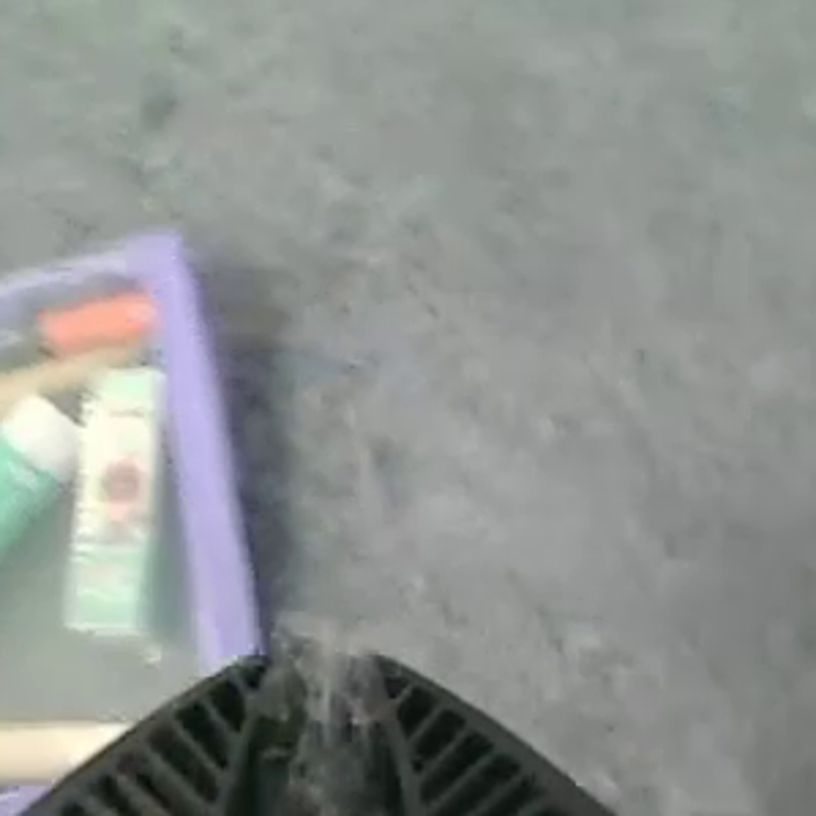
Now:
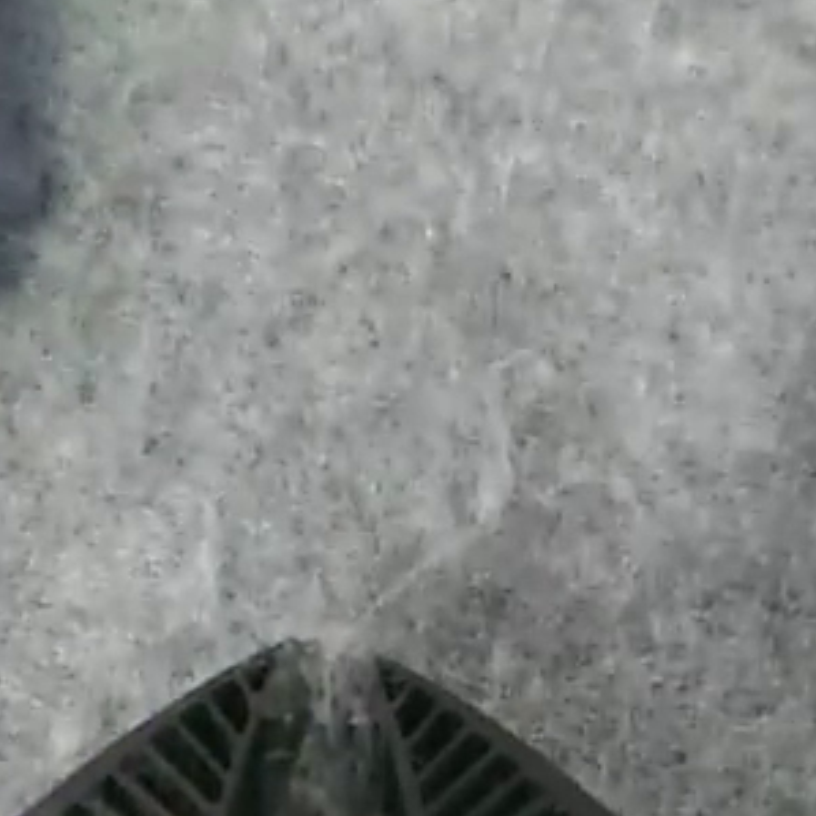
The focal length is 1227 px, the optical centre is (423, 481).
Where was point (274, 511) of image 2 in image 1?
out of view
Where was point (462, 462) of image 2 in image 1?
out of view
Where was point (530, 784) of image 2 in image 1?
on the gripper
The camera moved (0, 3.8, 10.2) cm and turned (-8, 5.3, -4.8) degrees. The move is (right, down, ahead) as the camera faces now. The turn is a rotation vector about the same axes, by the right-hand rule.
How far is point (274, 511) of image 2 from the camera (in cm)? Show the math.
In image 1: out of view, so can't triangulate
Depth ≈ 15.5 cm
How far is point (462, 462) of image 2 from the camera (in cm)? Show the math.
In image 1: out of view, so can't triangulate
Depth ≈ 15.5 cm
